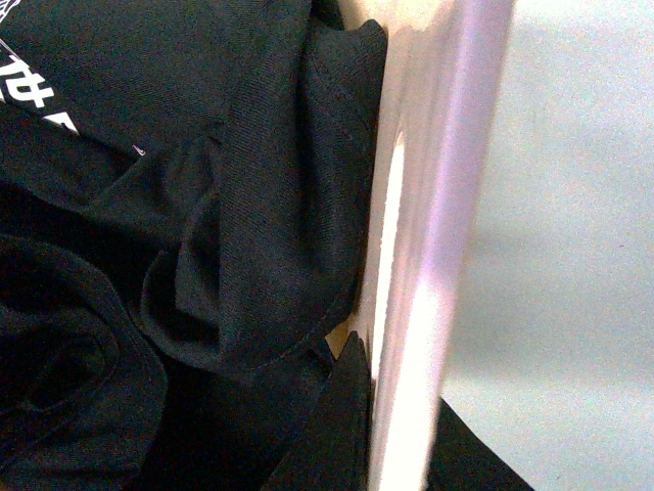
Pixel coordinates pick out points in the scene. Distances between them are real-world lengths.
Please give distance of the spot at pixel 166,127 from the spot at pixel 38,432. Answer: About 6.2 in.
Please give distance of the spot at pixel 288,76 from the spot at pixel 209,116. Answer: About 2.2 in.
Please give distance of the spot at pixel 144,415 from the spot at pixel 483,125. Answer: About 7.7 in.
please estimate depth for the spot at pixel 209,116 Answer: About 5.8 in.
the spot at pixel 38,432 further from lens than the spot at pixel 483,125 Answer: Yes.
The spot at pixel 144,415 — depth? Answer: About 7.5 in.
